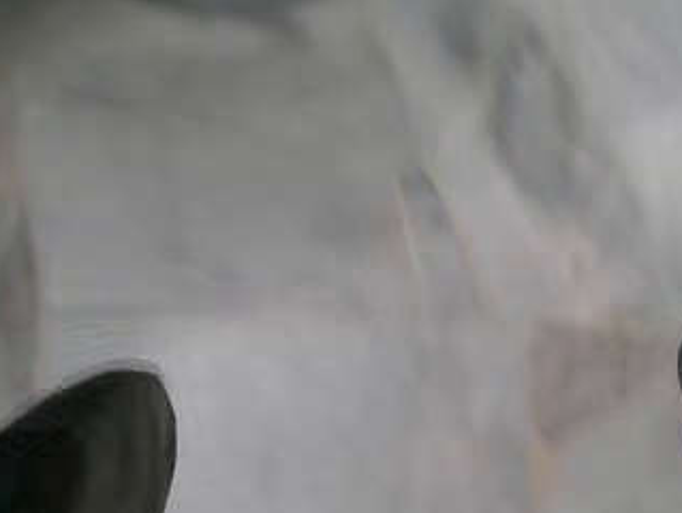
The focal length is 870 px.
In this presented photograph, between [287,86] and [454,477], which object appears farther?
[287,86]

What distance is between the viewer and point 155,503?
93mm

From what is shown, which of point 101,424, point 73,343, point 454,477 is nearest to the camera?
point 101,424

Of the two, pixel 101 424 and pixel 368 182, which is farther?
pixel 368 182

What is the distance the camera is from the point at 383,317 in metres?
0.69

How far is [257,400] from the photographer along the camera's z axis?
68.6cm

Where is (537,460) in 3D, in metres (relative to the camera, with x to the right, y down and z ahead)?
(0.150, 0.157, 0.644)

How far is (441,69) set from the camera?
0.77m

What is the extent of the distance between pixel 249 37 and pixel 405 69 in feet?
0.50

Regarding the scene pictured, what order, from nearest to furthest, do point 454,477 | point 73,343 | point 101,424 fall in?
point 101,424, point 454,477, point 73,343

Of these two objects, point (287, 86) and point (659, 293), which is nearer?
point (659, 293)

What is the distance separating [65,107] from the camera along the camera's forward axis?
817mm

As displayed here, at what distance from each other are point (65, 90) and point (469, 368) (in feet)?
1.51

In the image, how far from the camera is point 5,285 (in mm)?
773

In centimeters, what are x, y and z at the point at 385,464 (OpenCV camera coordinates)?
(3.5, 16.3, 65.7)

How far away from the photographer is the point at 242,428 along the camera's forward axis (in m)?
0.68

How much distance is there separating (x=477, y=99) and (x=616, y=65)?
12.1 centimetres

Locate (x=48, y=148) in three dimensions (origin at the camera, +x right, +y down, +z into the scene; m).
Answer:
(-0.272, -0.098, 0.808)

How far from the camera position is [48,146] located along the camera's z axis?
809mm

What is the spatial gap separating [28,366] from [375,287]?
12.21 inches

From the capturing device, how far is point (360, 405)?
2.207 ft

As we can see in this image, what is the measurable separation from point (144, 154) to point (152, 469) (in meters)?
0.73

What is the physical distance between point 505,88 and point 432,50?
7.7 centimetres
